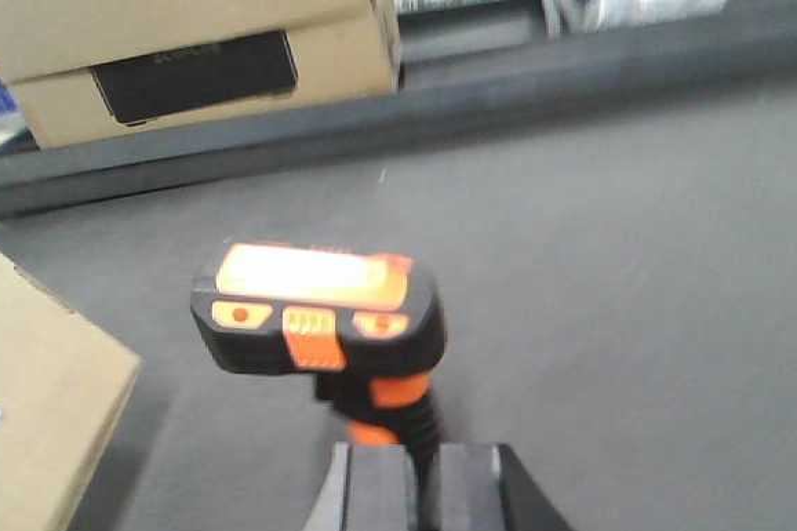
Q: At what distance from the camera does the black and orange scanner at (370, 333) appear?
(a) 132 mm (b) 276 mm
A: b
